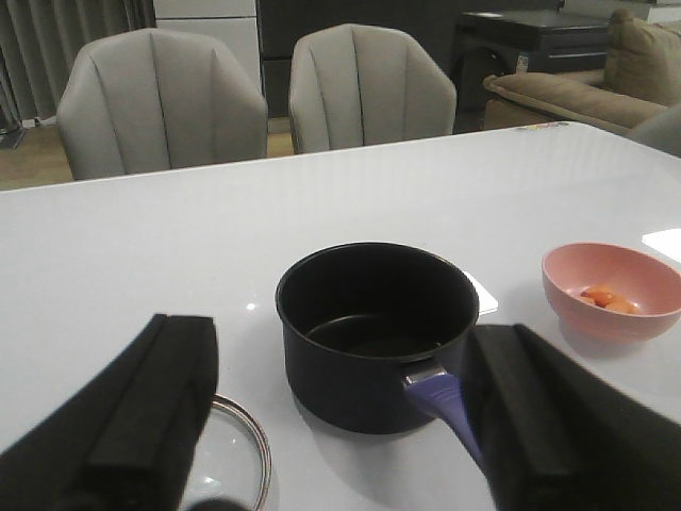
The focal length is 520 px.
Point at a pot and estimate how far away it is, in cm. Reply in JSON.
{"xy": [377, 316], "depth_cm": 53.7}
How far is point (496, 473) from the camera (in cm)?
9.1
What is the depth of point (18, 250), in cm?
67.2
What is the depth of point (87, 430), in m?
0.075
